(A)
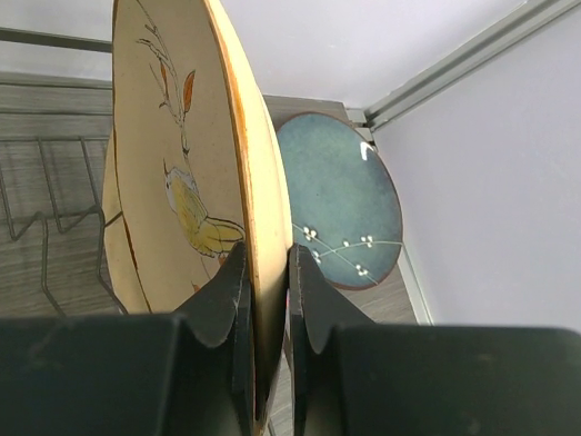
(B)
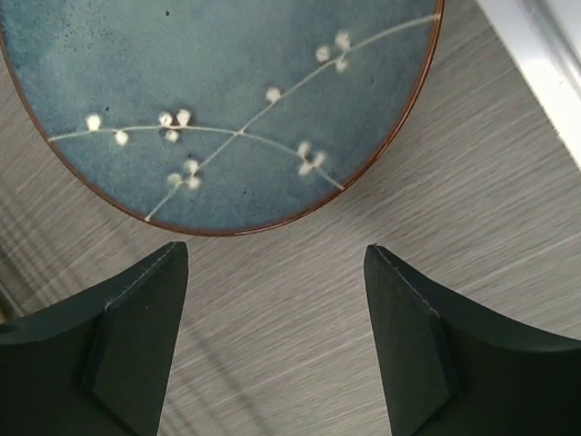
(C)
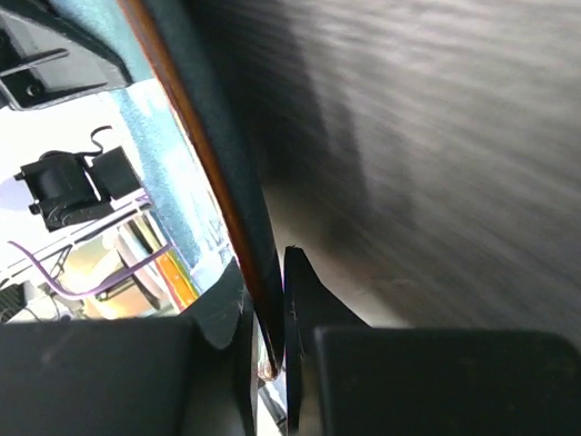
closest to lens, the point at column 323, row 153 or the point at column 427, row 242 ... the point at column 427, row 242
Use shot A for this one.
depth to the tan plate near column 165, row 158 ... 20.4 centimetres
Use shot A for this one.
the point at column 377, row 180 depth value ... 55.7 centimetres
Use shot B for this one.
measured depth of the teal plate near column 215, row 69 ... 20.4 centimetres
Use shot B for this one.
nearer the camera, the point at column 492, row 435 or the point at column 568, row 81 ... the point at column 492, row 435
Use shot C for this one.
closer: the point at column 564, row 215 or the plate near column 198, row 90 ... the point at column 564, row 215
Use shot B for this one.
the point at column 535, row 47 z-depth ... 18.0 centimetres
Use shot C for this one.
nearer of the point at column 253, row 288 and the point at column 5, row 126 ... the point at column 253, row 288
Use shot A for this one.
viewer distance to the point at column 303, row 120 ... 50.3 centimetres
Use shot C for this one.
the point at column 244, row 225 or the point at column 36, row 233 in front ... the point at column 244, row 225
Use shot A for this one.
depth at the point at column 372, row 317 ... 50.3 centimetres
